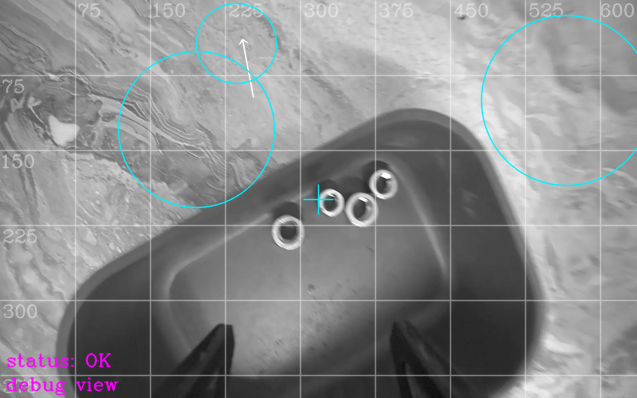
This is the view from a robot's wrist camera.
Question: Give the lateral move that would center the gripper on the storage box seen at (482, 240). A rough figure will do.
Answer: Right: 0.11 meters.

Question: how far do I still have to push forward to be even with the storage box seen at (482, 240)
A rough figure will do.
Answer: Approximately 0.06 meters.

